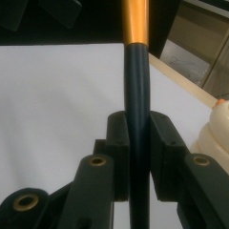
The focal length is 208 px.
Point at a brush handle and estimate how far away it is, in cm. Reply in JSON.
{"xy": [137, 104], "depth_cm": 8.7}
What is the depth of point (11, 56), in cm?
43.7
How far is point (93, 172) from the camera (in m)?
0.07
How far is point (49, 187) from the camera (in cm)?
22.9
